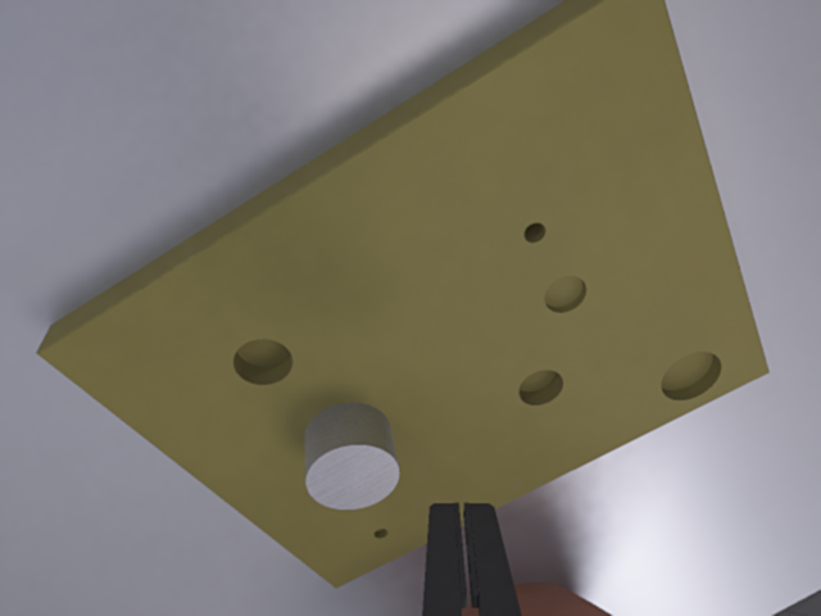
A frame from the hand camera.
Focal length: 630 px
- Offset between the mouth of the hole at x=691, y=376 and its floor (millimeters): 6
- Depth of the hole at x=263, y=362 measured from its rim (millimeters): 9
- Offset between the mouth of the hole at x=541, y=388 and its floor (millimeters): 7
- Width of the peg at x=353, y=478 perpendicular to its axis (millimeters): 29
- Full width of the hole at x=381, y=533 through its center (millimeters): 6
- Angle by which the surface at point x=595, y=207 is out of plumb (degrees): 90
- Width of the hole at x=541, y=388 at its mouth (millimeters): 16
